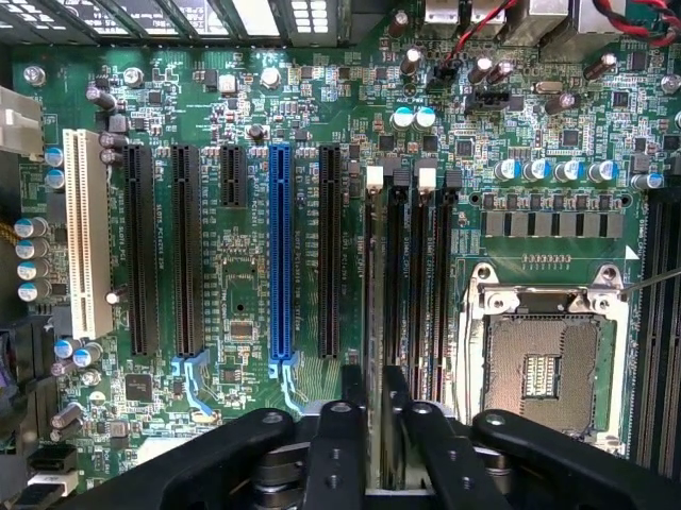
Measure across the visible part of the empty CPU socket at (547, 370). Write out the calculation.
True size ≈ 4.9 cm
Opposite edges: (487, 364), (592, 375)
Apparent size = √((592 - 487)² + (375 - 364)²) = 106 px
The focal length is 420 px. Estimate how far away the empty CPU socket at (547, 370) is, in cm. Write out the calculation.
Depth = focal length · true size / apparent size = 420 · 4.9 / 106 = 19.4 cm
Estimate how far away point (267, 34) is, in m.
0.169
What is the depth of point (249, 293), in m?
0.188
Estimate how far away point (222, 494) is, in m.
0.088
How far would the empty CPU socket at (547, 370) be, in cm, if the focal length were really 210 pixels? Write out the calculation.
Depth = focal length · true size / apparent size = 210 · 4.9 / 106 = 9.7 cm
